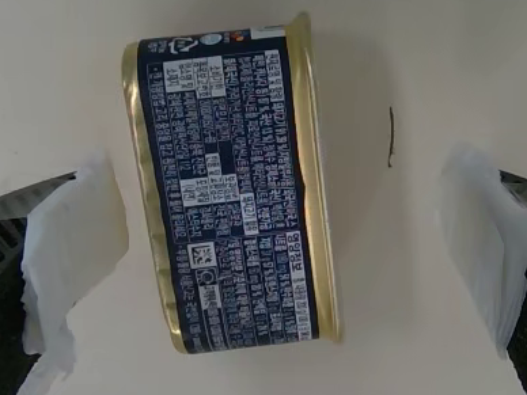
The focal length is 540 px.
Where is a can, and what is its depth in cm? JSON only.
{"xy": [222, 103], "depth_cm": 13.9}
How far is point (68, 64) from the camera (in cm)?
17.9
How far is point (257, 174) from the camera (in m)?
0.142
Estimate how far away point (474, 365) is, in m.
0.229
